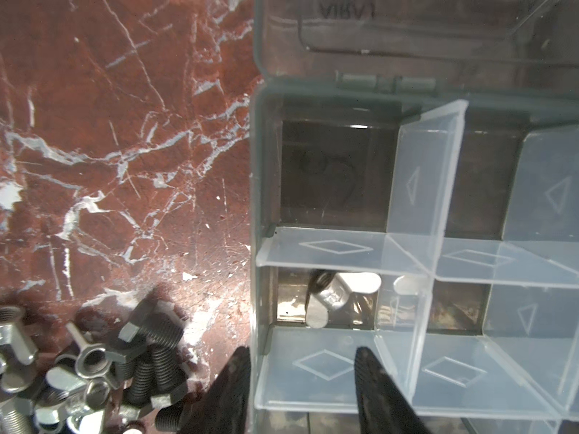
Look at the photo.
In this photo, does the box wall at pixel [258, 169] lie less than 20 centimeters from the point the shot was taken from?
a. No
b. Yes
b.
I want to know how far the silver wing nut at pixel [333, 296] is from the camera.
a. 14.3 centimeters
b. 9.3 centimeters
a.
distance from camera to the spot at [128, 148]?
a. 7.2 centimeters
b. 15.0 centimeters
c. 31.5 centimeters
b.
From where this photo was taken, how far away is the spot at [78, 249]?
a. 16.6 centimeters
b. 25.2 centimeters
a.
